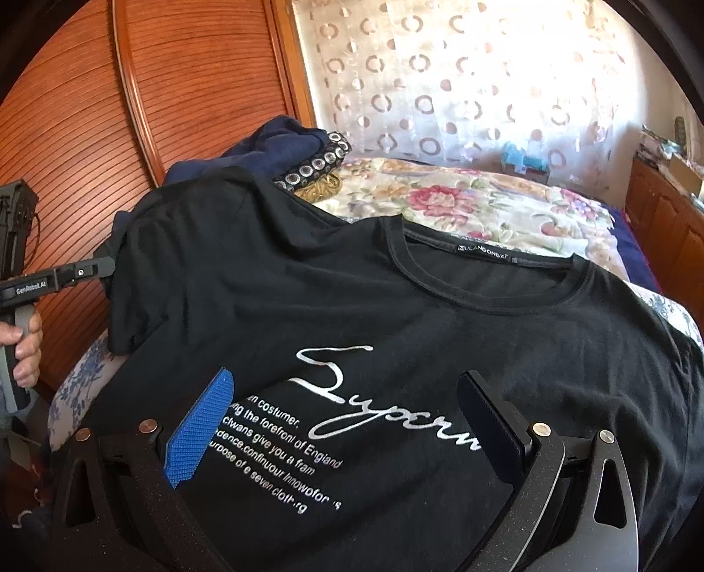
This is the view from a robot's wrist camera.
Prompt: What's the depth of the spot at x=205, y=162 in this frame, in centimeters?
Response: approximately 30.9 cm

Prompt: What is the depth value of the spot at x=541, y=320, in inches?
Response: approximately 6.4 in

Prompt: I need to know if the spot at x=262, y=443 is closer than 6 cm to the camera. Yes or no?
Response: no

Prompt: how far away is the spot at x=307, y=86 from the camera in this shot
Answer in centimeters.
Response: approximately 165.2 cm

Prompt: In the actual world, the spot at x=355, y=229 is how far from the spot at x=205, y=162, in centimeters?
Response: approximately 23.8 cm

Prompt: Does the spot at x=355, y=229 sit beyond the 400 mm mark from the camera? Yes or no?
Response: no

